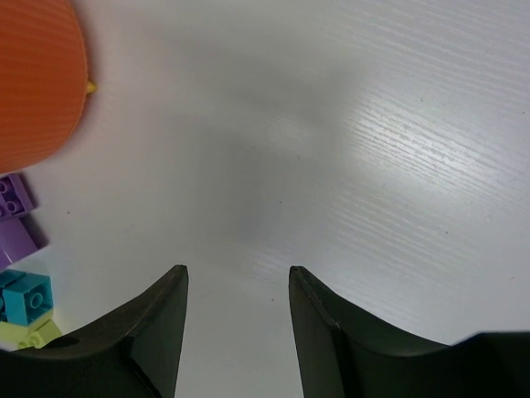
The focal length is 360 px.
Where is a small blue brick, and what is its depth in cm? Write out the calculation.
Location: (29, 296)
Endpoints: (25, 275), (30, 323)
Apparent span = √((30 − 25)² + (323 − 275)²) = 48 px
True span ≈ 4.0 cm
Distance from the camera = focal length × true span ÷ apparent span = 360 × 4.0 ÷ 48 = 30.0 cm
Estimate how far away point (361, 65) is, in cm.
21.3
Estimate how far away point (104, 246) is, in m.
0.291
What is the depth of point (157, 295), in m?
0.106
